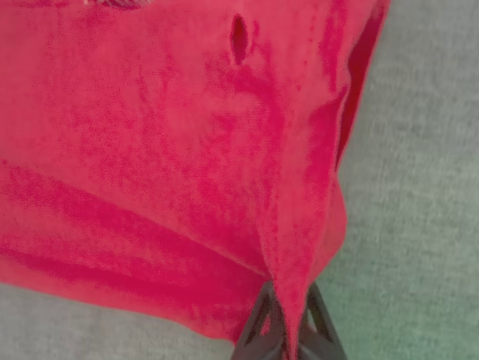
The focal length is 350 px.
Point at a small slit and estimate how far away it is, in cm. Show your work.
Position in the image: (237, 39)
Edge pixels: (239, 15), (239, 61)
Size in the image = 61 - 15 = 46 px
Real size ≈ 1.2 cm
Depth = focal length · real size / size in the image = 350 · 1.2 / 46 = 9.1 cm
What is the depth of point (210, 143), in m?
0.095
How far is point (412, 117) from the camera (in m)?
0.097
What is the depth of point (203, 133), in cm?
9.5
